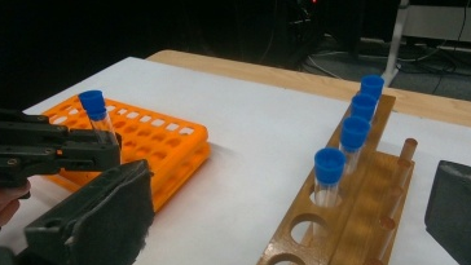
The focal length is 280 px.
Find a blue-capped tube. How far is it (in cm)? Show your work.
Location: (91, 98)
Edge pixels: (88, 91), (112, 144)
Size in pixels = √((112 − 88)² + (144 − 91)²) = 58 px
True size ≈ 4.5 cm
Distance = focal length × true size ÷ size in pixels = 280 × 4.5 ÷ 58 = 21.7 cm
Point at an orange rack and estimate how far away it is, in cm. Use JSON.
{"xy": [163, 138], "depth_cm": 31.7}
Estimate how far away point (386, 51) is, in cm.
190.9
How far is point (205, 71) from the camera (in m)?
0.582
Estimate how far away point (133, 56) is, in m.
1.328
